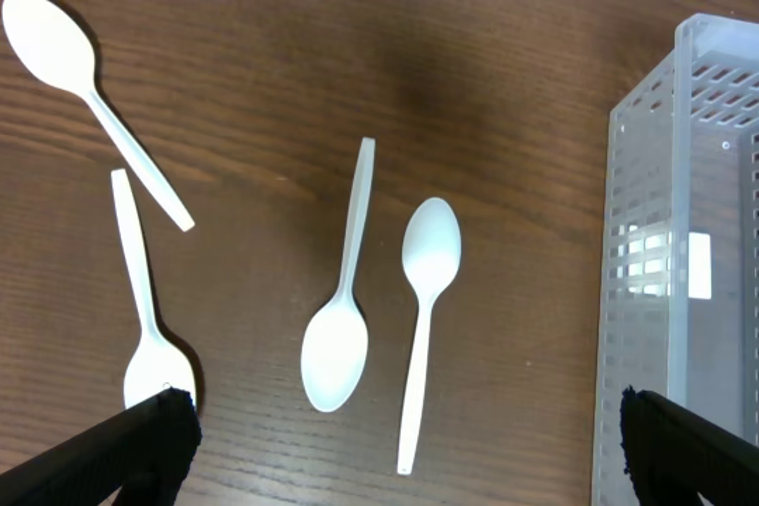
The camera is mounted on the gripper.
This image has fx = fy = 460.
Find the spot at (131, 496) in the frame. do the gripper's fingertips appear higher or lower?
In the frame, the gripper's fingertips appear higher than the spot at (131, 496).

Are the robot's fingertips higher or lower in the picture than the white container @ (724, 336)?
In the picture, the robot's fingertips appear lower than the white container @ (724, 336).

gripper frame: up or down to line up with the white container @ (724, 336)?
Shift down.

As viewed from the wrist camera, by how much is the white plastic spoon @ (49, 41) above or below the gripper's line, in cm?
Move 6.8cm up.

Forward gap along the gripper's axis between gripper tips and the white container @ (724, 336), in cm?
The white container @ (724, 336): 18.2cm.

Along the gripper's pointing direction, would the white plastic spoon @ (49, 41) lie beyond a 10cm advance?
Yes

